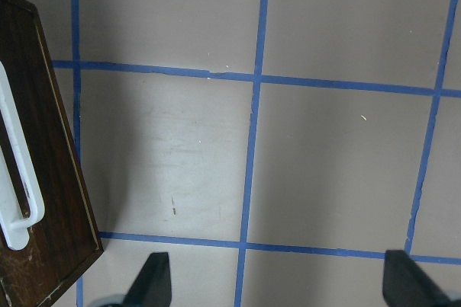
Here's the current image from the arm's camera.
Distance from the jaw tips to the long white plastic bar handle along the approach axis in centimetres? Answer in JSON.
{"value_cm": 16.3}
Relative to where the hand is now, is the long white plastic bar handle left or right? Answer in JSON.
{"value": "left"}
